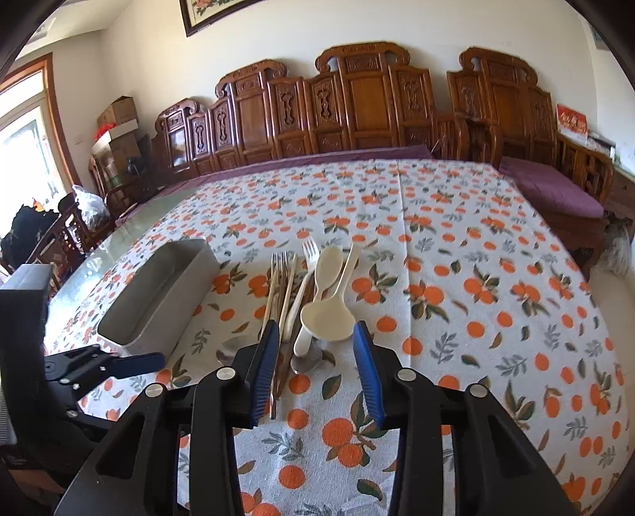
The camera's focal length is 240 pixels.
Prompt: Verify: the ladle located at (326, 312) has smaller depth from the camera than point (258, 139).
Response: Yes.

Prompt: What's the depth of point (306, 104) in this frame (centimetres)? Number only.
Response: 114.4

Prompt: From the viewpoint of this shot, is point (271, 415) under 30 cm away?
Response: Yes.

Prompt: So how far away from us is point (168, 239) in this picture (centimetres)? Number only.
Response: 51.2

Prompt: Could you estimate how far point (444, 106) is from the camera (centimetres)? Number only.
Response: 95.7

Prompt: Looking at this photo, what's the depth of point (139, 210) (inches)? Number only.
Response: 33.9

